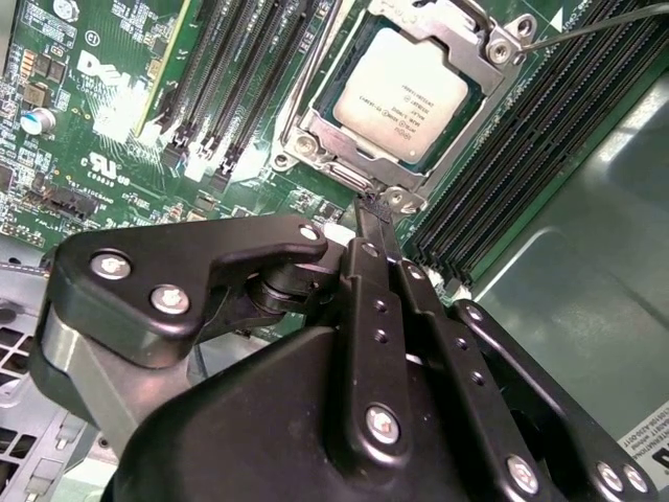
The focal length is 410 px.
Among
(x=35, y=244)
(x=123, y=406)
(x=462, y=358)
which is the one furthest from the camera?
(x=35, y=244)

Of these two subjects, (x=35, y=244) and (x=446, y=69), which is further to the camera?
(x=35, y=244)

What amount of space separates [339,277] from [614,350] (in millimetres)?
102

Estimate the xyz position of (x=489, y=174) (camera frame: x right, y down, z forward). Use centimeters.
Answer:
(7.0, -3.3, 18.5)

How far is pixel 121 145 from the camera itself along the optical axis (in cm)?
17.2

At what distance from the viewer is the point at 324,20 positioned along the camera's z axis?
152mm

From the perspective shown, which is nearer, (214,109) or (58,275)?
(58,275)

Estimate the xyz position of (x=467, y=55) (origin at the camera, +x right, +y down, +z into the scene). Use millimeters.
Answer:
(51, -73, 155)

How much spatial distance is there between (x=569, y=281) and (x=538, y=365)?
0.077 m

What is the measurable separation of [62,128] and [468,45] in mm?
164

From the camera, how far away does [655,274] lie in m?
0.141

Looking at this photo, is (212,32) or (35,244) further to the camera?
(35,244)

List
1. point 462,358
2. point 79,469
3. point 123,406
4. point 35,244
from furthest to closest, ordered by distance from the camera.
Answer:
point 35,244 > point 79,469 > point 462,358 > point 123,406

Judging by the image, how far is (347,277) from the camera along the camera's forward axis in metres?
0.107

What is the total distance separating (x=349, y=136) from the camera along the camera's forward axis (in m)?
0.169

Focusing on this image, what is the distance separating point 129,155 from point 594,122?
20.0 cm

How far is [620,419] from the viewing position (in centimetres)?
13.1

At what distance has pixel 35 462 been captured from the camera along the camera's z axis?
181 mm

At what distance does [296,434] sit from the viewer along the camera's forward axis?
0.206 feet

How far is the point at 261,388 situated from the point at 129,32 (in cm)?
14.8

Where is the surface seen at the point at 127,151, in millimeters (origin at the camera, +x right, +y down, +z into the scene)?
(-87, -41, 173)

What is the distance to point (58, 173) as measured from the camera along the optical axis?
17.6 cm

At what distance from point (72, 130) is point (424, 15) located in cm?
14.6
